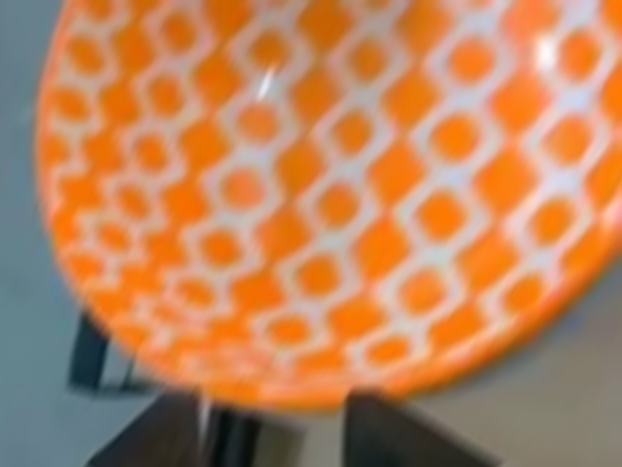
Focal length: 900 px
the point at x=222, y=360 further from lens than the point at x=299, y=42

no

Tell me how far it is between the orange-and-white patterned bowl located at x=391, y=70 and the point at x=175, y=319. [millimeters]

around 67 mm

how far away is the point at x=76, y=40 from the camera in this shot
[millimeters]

around 176 mm

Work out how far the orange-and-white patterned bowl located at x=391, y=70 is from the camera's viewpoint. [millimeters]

around 186 mm

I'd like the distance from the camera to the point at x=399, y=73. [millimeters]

around 185 mm

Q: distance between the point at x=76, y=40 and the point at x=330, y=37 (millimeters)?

around 53 mm

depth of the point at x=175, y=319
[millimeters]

around 171 mm

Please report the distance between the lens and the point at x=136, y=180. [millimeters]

around 182 mm

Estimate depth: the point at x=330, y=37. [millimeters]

around 192 mm

